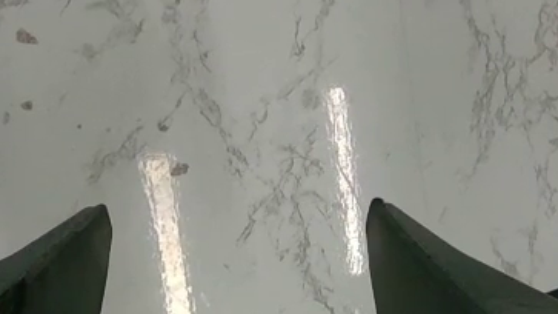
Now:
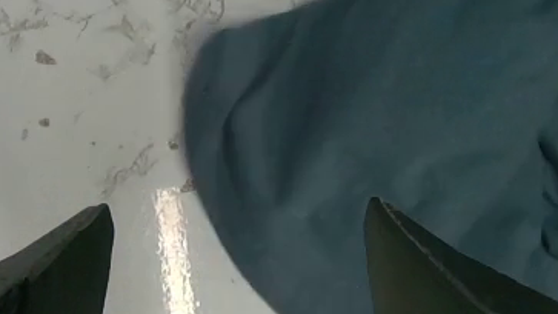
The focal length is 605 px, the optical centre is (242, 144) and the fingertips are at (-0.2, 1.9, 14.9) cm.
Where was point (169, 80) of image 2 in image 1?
[158, 59]
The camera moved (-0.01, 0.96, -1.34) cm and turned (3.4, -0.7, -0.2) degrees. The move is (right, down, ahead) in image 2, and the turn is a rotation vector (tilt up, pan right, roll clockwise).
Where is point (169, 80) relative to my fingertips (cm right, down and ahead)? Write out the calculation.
Match in image 1: (158, 59)
Lens distortion: small
Without the rotation = (158, 59) rotated by (-3.4, 0.7, 0.2) degrees = (166, 95)
Shift in y = 95 - 80 = 15 px
Pixels from centre = 95 - 144 = -49 px
Depth = (focal length · move down - pixels from centre · move ahead) / shift = (605 · 0.96 - (-49) · (-1.34)) / 15 = (580.8 - 65.66) / 15 = 515.14 / 15 = 34.3 cm
Right of the camera = (x - centre x) · depth / focal length = (169 - 242) · 34.3 / 605 = -4.1 cm
Down from the camera = (y - centre y) · depth / focal length = (80 - 144) · 34.3 / 605 = -3.6 cm
Offset = (right, down, depth) - fingertips = (-4.1, -3.6, 34.3) - (-0.2, 1.9, 14.9) = (-3.9, -5.5, 19.4) cm
Would the fingertips close on that exact spot? no
